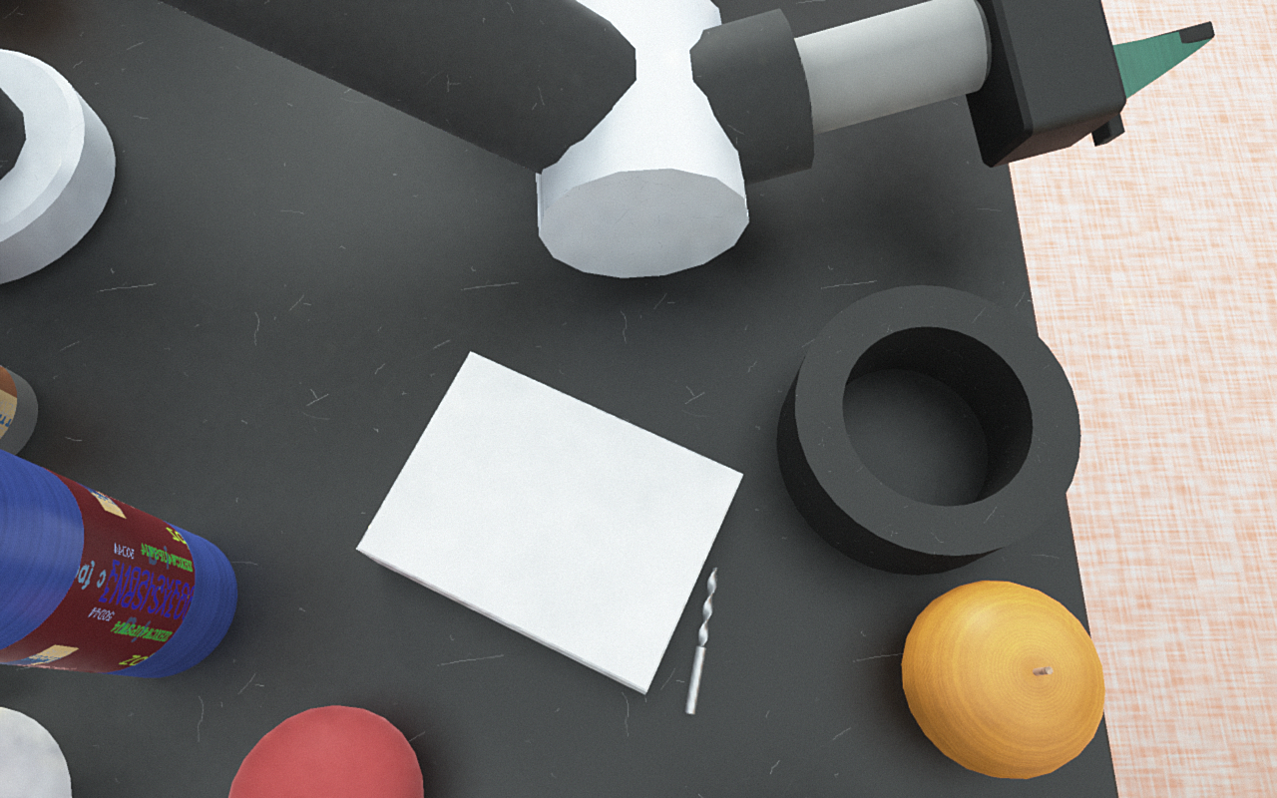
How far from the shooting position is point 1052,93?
0.354 metres

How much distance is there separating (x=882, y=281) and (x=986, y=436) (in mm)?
88

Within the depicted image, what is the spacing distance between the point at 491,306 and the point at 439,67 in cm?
13.6

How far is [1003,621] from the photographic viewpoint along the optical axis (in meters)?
0.322

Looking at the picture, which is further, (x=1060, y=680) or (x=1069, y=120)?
(x=1069, y=120)

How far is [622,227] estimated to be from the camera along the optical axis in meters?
0.378

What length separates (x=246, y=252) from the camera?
1.437 feet

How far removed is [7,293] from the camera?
0.429 meters

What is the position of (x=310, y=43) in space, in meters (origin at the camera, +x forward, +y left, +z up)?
(0.298, 0.108, 0.117)

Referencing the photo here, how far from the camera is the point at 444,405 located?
1.234ft

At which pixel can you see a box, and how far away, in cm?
(554,520), 36.0 cm

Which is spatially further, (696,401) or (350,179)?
(350,179)

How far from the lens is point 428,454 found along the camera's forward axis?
36.9 centimetres

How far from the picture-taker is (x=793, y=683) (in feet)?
1.225

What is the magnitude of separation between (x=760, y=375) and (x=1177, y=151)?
47.89 inches

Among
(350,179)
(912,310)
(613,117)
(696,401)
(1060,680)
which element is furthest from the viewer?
(350,179)

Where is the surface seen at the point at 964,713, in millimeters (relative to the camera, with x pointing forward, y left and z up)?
(317, -114, -110)

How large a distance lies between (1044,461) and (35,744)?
406 mm
